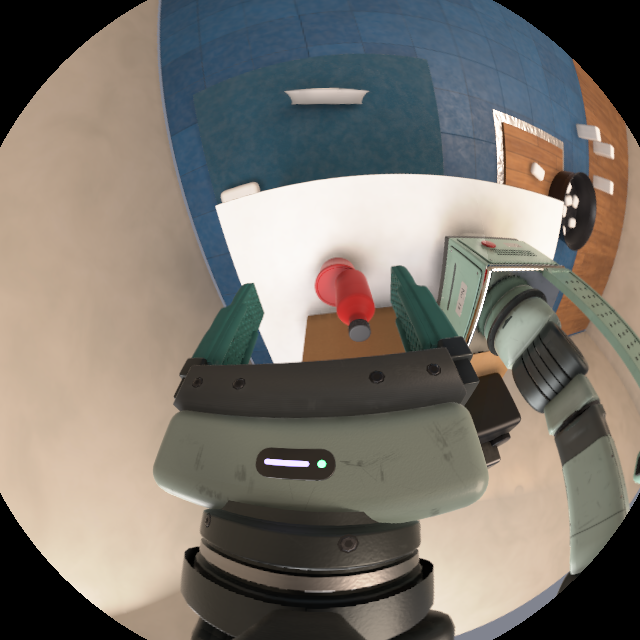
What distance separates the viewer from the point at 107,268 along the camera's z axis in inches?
22.52

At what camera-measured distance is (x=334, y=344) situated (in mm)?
540

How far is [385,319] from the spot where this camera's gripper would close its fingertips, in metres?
0.47

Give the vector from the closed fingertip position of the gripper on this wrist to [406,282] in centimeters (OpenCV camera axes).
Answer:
(4.7, -0.1, -3.4)

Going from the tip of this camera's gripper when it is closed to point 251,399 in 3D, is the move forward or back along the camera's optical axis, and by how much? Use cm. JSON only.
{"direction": "back", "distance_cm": 9.2}

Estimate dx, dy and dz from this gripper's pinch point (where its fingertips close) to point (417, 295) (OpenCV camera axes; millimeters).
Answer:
(48, 8, -47)

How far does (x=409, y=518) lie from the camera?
0.100ft

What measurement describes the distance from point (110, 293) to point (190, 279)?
1.944 ft

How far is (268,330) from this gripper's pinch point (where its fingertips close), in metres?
0.58

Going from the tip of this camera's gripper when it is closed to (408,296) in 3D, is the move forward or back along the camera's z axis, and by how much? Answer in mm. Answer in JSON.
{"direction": "back", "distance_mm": 45}

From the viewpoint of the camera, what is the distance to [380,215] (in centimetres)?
47.2

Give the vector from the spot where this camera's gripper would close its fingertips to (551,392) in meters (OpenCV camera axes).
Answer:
(0.340, 0.128, 0.027)

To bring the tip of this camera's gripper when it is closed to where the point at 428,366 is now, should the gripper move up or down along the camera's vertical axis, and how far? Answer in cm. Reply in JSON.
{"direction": "down", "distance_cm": 3.5}

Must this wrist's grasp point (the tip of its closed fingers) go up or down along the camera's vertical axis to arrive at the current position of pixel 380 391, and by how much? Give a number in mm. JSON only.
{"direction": "down", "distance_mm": 40}

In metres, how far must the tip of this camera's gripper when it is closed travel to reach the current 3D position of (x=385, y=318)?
0.47

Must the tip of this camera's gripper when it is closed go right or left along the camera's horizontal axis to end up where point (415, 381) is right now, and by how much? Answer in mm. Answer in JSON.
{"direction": "right", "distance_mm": 25}

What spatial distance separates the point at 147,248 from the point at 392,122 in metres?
1.40

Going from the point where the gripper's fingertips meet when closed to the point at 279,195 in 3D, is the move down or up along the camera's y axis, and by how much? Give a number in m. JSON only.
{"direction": "up", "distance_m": 0.270}

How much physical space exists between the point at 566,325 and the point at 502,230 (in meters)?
2.91

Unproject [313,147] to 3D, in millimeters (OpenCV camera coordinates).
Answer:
(-34, -893, 890)
